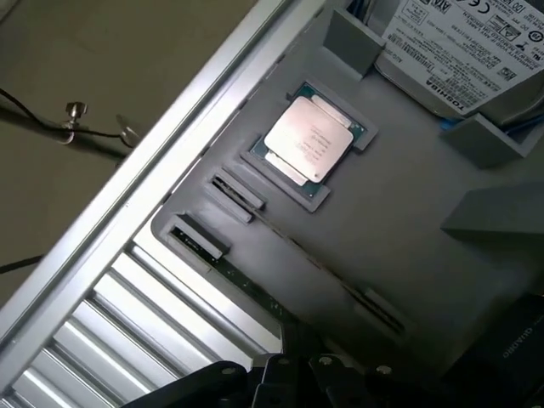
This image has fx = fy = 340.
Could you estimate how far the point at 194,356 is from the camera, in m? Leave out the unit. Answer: 0.215
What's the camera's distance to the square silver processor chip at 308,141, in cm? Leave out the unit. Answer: 19.7
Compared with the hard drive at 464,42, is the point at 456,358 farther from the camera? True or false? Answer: true
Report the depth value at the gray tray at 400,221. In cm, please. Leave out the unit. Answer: 20.8
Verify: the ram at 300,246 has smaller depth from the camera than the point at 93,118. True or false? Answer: true
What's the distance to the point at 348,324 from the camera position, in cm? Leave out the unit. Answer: 20.6
